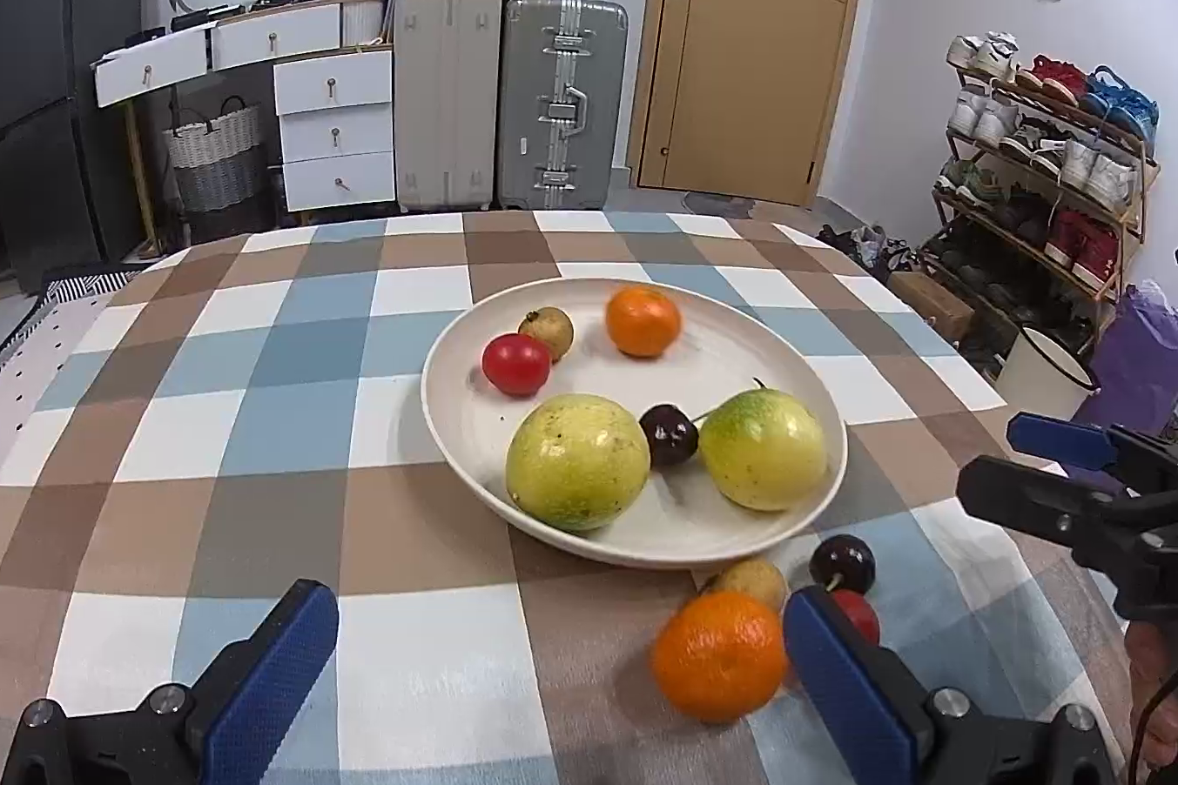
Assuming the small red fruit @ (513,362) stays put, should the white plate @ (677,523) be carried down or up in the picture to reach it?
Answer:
Up
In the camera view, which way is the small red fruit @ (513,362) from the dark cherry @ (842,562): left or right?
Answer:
Left
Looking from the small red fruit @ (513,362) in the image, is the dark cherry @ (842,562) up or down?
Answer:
Down
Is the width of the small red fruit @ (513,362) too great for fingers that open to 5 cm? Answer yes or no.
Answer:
No
